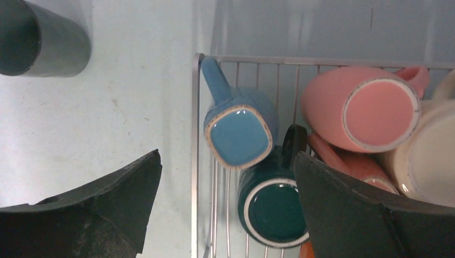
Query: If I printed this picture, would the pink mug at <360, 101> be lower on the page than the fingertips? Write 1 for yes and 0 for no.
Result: 0.
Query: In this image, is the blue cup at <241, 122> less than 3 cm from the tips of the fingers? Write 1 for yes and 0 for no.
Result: 0
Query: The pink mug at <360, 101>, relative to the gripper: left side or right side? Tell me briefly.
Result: Going by the photo, right.
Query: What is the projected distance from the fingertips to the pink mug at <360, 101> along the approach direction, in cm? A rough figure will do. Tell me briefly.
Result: Estimated 4 cm.
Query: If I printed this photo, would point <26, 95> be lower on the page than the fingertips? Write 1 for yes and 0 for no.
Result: 0.
